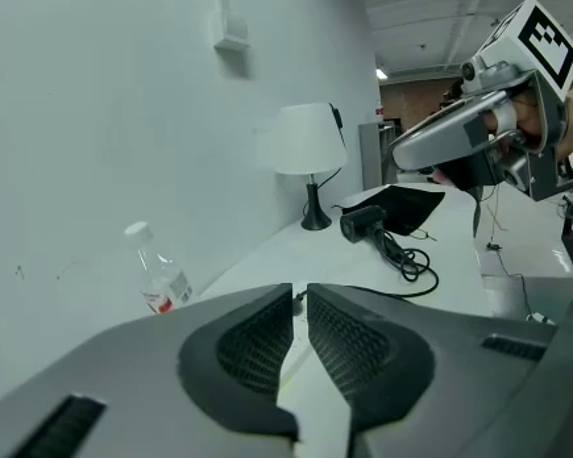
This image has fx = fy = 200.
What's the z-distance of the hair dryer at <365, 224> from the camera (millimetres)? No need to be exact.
474

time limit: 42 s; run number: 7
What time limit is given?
42 seconds

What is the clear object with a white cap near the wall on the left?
A plastic bottle

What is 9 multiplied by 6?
9 multiplied by 6 is 54.

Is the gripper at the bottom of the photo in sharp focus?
No, the gripper close to the camera looks somewhat blurry.

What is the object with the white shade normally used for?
It is a lamp, normally used to light up a space.

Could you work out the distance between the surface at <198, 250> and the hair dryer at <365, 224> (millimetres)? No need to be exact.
395

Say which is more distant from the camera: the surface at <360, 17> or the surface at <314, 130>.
surface at <360, 17>

